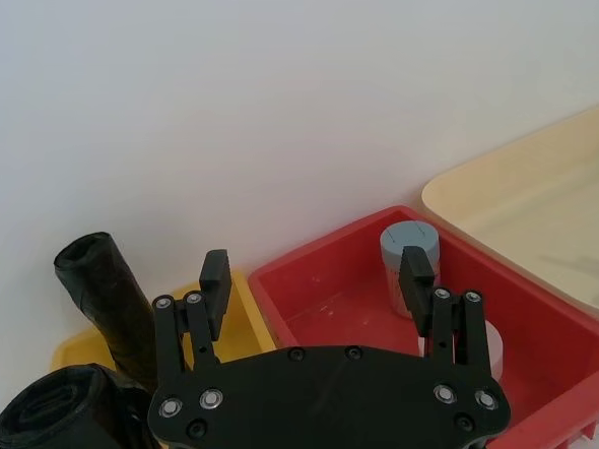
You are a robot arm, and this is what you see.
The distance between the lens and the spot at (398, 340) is 360mm.
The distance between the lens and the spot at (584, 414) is 207mm.
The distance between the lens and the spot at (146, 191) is 331mm.
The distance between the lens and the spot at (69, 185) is 307mm.
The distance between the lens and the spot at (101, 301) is 300mm.
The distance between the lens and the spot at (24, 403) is 183mm.
